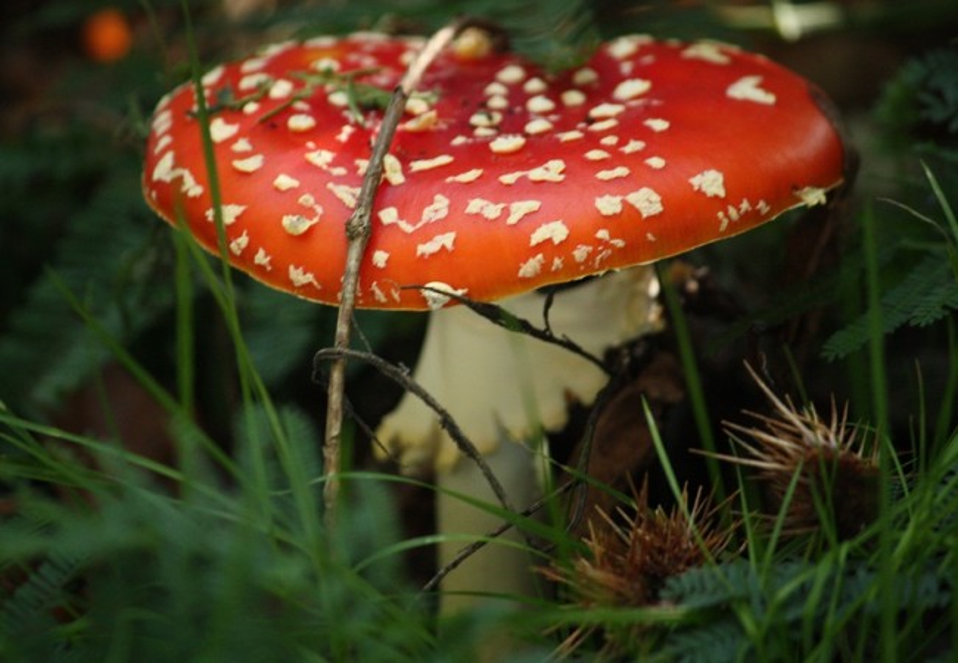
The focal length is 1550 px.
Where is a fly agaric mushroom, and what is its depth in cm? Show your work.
Location: (485, 181)
Endpoints: (149, 199), (839, 164)
Size in the image = sqrt((839 - 149)^2 + (199 - 164)^2) = 691 px
Physical size: about 15.2 cm
Depth = focal length * physical size / size in the image = 1550 * 15.2 / 691 = 34.1 cm
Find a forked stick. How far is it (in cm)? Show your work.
Location: (358, 249)
Endpoints: (327, 523), (442, 28)
Size in the image = sqrt((442 - 327)^2 + (523 - 28)^2) = 508 px
Physical size: about 10.7 cm
Depth = focal length * physical size / size in the image = 1550 * 10.7 / 508 = 32.6 cm
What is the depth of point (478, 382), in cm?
39.1
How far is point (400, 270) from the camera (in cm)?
32.2
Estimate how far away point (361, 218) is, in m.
0.323
